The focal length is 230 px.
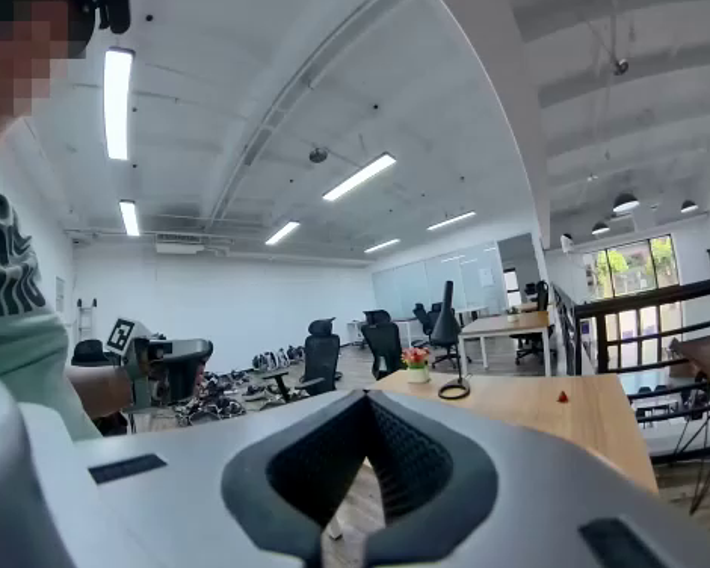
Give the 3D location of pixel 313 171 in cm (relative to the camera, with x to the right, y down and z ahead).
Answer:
(-76.0, -200.8, 381.8)

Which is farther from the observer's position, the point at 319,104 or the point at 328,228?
the point at 328,228

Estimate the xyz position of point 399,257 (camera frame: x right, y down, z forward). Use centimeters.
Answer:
(137.9, -82.4, 694.3)

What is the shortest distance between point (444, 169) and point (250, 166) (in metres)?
3.694

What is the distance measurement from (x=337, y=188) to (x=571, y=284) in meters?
7.495

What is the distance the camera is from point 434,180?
4660 millimetres

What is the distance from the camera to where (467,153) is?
3.663m

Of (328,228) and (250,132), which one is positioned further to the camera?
(328,228)

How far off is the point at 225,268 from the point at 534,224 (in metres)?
7.585

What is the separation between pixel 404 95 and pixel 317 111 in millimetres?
1109

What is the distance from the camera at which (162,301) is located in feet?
13.462

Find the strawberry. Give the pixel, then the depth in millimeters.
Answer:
(562, 395), 595 millimeters

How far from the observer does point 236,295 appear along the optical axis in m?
5.272

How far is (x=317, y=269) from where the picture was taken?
7001 mm

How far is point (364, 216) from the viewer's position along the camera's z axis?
20.395 ft

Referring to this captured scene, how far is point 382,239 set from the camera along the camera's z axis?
7459 millimetres

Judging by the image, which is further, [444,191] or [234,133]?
[444,191]

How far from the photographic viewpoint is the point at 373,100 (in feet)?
7.922
